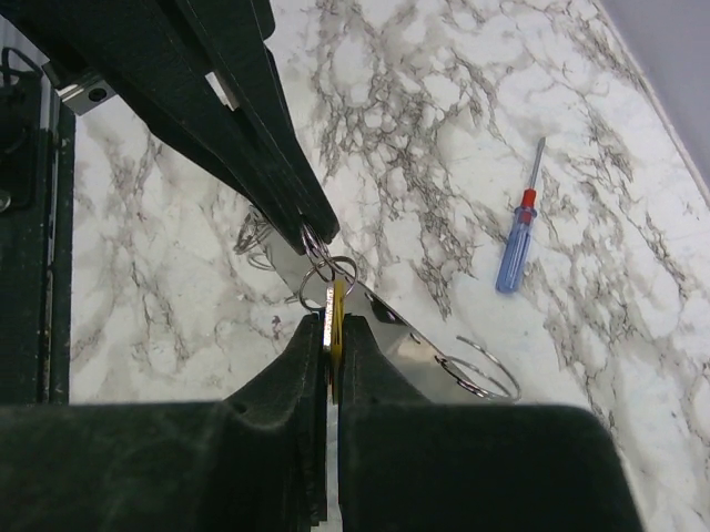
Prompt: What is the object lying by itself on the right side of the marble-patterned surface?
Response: A screwdriver

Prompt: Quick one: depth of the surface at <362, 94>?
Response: 54.1 centimetres

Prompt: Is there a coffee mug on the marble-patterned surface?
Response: No, there isn't.

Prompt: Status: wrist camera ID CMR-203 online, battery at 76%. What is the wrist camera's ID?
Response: CMR-203

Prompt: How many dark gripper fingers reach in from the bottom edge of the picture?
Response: Two

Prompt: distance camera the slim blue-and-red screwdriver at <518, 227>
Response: 45.9 centimetres

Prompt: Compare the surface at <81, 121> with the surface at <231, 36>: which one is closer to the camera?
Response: The surface at <231, 36>

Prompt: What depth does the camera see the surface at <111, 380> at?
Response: 42.3 centimetres

